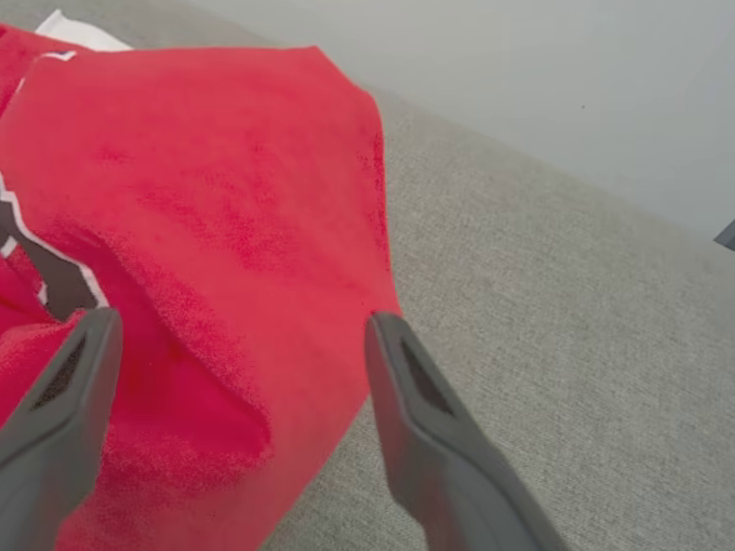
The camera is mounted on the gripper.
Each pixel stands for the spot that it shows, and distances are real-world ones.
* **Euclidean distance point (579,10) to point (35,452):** 56.9 centimetres.
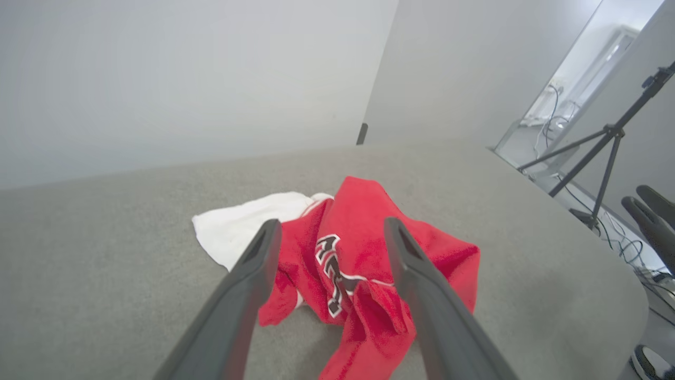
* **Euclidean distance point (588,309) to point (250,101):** 66.8 centimetres.
